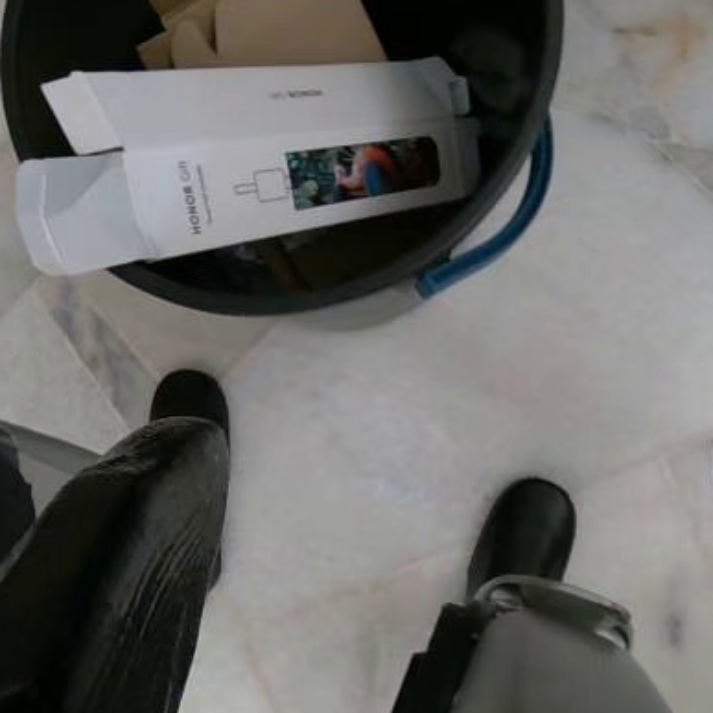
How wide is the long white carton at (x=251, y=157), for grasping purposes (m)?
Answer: I'd estimate 0.102 m.
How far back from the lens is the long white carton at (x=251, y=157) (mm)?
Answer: It's 424 mm away.
